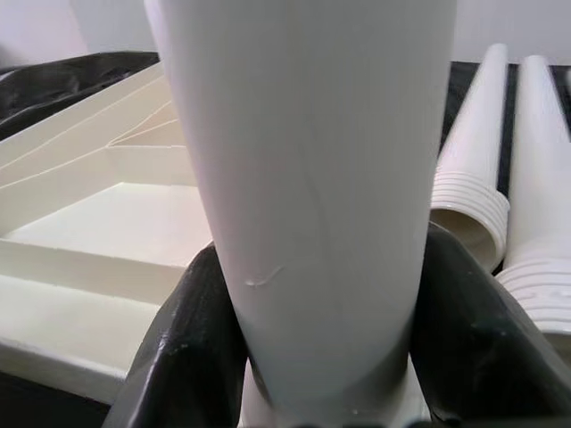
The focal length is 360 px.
1. Taking depth into account, what's the distance between pixel (258, 414) and pixel (316, 358)?
2.6cm
2. Let me know the depth of pixel (212, 290).
6.4cm
3. Please estimate how far pixel (212, 290) lies from pixel (437, 237).
4.4cm
4. Tell me how far into the scene pixel (465, 263) sits, measured from the camera.
6.4cm
5. How far away from the viewer does pixel (329, 172) sit?
5.0cm
6. Range to pixel (425, 197)?
5.6cm
7. Please estimate how far pixel (329, 172) lies from pixel (425, 197).
1.7cm
